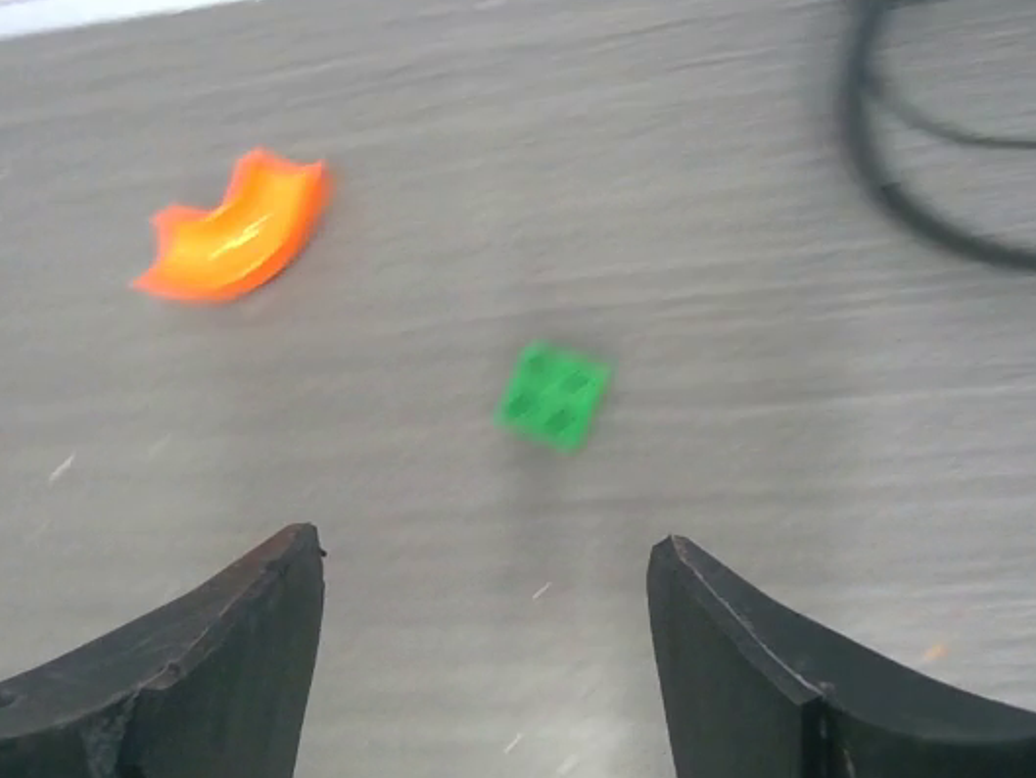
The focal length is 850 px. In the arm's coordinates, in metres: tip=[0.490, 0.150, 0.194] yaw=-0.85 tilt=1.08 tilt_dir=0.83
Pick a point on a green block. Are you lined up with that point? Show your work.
Green block: at (553, 396)
Spot straight below the gripper: (583, 587)
Error right in the image ≈ -0.008 m
Error up in the image ≈ 0.068 m
Image right, in the arm's axes = (cos(yaw), sin(yaw)) = (cos(-0.85), sin(-0.85)) = (0.660, -0.751)
Image up, in the arm's axes = (-sin(yaw), cos(yaw)) = (0.751, 0.660)
Move = error right × image right + error up × image up = -0.008 × (0.660, -0.751) + 0.068 × (0.751, 0.660) = (0.046, 0.051) m
Goal = tip + move = (0.490, 0.150) + (0.046, 0.051) = (0.536, 0.201) m
Length of the move = √(0.046² + 0.051²) = 0.069 m
Lined up (within 0.02 m)? 0.069 ≥ 0.02, so no
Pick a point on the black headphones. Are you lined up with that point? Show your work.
Black headphones: at (880, 185)
Spot straight below the gripper: (583, 587)
Error right in the image ≈ 0.115 m
Error up in the image ≈ 0.148 m
Image right, in the arm's axes = (cos(yaw), sin(yaw)) = (cos(-0.85), sin(-0.85)) = (0.660, -0.751)
Image up, in the arm's axes = (-sin(yaw), cos(yaw)) = (0.751, 0.660)
Move = error right × image right + error up × image up = 0.115 × (0.660, -0.751) + 0.148 × (0.751, 0.660) = (0.187, 0.011) m
Goal = tip + move = (0.490, 0.150) + (0.187, 0.011) = (0.677, 0.161) m
Length of the move = √(0.187² + 0.011²) = 0.187 m
Lined up (within 0.02 m)? 0.187 ≥ 0.02, so no
